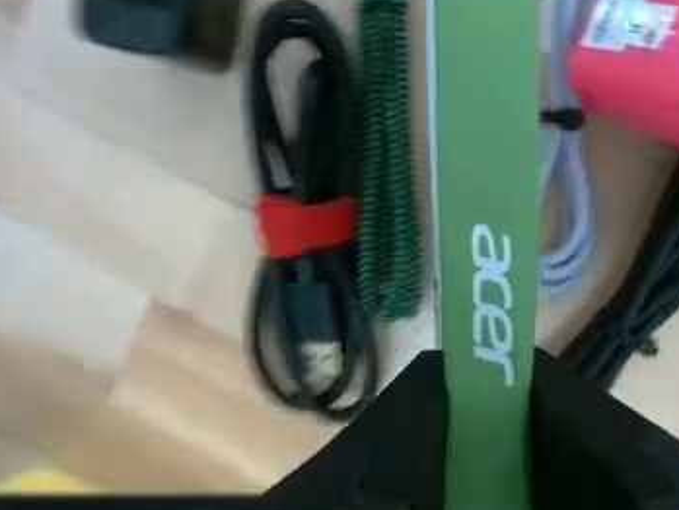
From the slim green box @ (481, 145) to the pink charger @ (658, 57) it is 8.8 cm.
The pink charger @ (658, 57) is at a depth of 14.5 cm.
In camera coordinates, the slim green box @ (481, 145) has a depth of 8.7 cm.
